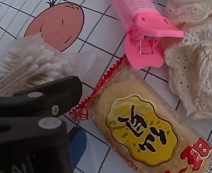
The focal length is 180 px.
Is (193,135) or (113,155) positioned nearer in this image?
(193,135)

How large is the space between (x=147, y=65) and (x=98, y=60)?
0.140ft

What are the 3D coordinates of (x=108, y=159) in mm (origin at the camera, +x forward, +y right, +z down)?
(120, 0, 52)

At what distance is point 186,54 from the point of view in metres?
0.106

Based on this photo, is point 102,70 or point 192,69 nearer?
point 192,69

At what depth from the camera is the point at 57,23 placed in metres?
0.165

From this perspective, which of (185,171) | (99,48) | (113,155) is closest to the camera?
(185,171)

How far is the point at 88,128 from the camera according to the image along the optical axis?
0.130 meters

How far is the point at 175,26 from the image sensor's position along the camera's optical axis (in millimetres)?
103

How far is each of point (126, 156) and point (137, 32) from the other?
8.0 centimetres

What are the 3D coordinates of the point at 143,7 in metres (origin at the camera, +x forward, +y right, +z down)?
(0.111, 0.024, -0.054)

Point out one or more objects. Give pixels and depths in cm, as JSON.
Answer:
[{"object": "snack packet", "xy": [151, 135], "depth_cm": 10.0}]

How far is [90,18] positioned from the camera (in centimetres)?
15.5

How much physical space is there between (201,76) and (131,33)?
0.180ft

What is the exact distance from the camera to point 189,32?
0.099m

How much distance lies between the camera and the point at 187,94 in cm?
10.7

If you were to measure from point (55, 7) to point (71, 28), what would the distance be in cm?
4.2

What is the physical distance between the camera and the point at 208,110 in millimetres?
100
